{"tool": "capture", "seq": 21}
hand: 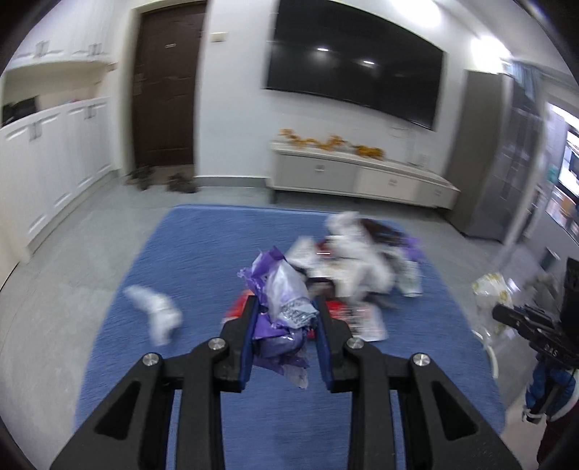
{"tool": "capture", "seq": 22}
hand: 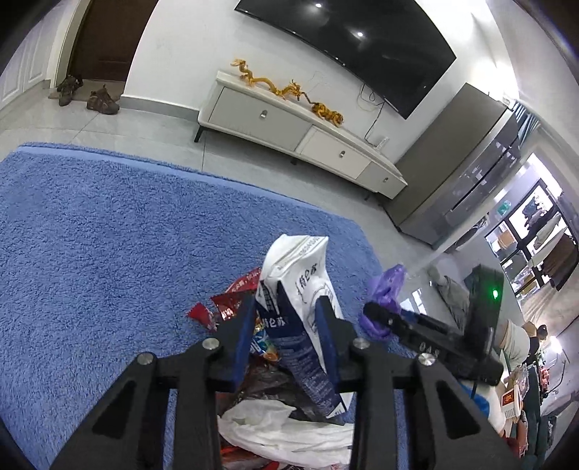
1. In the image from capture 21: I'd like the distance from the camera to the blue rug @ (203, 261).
0.36 metres
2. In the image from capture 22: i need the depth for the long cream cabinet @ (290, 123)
1.21 metres
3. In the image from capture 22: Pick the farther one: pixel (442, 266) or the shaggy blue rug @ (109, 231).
pixel (442, 266)
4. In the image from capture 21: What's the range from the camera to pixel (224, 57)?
1.18 metres
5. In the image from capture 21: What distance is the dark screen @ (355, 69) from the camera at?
1.25 metres
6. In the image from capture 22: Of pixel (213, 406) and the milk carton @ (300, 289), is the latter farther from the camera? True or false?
true
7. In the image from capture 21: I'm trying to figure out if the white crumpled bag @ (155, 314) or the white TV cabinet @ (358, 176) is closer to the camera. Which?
the white crumpled bag
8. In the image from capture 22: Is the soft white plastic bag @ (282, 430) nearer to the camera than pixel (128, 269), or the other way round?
the soft white plastic bag @ (282, 430)
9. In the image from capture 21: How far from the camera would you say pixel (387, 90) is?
1.36 metres
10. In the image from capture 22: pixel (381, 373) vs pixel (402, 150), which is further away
pixel (402, 150)
